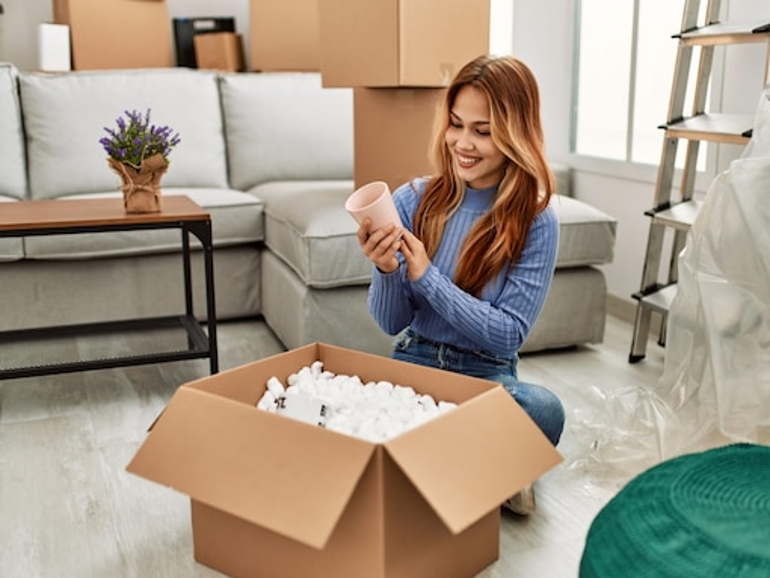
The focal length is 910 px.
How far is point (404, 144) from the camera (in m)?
2.746
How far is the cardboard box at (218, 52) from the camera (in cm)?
446.5
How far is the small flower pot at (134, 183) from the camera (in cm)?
246.9
